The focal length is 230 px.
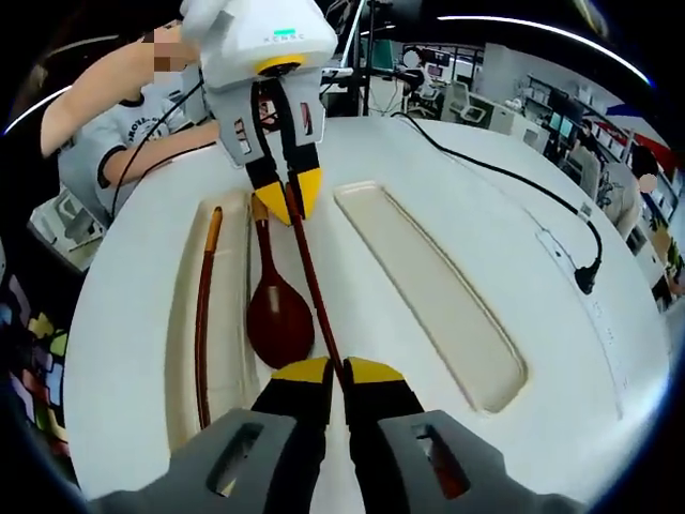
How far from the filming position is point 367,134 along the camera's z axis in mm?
371

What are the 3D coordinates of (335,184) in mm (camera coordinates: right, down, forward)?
(-5, -81, 245)

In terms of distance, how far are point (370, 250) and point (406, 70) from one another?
265.3cm

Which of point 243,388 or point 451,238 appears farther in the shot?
point 451,238

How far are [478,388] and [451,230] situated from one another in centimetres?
14.5

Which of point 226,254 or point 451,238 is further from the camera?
point 451,238

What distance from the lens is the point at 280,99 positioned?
0.135 meters

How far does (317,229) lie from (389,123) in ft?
1.280

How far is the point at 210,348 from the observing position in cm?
11.8

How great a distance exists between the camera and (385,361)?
0.121 metres

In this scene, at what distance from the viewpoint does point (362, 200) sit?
0.730 feet

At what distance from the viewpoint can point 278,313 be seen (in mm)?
118

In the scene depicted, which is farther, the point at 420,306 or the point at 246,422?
the point at 420,306

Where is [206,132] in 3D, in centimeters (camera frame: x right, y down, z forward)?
(-24.8, -23.2, 31.7)

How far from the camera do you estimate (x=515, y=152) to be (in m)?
0.430

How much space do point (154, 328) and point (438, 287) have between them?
0.220m

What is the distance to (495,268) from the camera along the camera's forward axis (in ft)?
0.551
